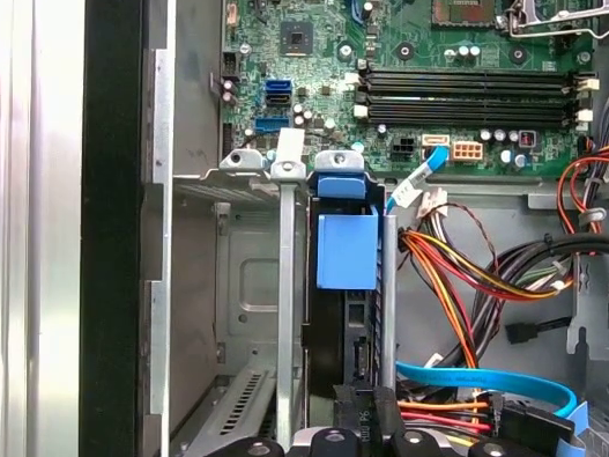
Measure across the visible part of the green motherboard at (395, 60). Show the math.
Real span ~ 24.0 cm
Endpoints: (223, 59), (591, 62)
Apparent span = sqrt((591 - 223)**2 + (62 - 59)**2) = 368 px
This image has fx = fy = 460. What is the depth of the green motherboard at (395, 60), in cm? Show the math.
Distance from the camera = focal length * real span / apparent span = 460 * 24.0 / 368 = 30.0 cm
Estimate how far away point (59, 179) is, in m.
0.32
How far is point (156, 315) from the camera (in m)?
0.15
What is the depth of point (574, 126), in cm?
29.3
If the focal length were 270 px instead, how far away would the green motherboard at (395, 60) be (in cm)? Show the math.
Distance from the camera = focal length * real span / apparent span = 270 * 24.0 / 368 = 17.6 cm
